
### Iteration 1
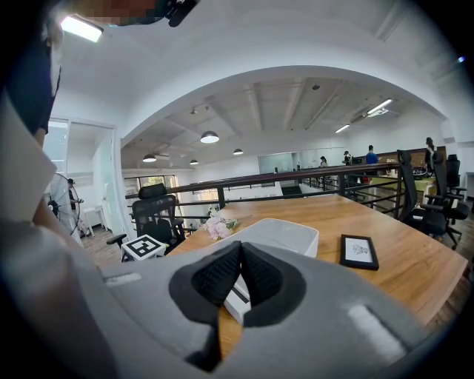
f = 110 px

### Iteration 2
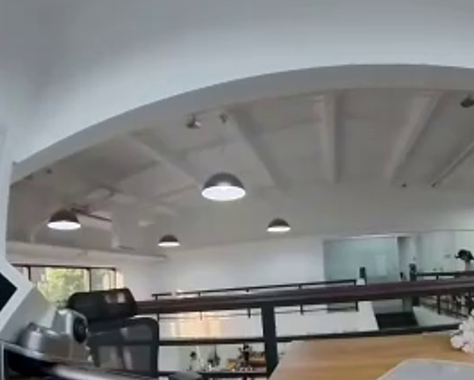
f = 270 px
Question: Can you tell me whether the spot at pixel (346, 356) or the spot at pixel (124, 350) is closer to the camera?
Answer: spot at pixel (346, 356)

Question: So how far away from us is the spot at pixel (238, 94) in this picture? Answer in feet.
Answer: 5.9

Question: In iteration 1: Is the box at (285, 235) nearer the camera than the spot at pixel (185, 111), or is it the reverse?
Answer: box at (285, 235)

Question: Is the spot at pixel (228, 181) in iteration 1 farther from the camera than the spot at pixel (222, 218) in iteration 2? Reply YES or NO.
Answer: NO

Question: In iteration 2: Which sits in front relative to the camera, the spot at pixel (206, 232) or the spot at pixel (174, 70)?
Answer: spot at pixel (174, 70)

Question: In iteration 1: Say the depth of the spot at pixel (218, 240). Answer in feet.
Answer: 1.5

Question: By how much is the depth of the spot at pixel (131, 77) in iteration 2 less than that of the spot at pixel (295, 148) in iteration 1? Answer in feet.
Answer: 8.3

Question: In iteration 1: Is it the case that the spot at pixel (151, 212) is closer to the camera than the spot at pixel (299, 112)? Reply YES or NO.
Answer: YES

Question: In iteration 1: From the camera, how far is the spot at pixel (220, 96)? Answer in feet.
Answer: 8.2

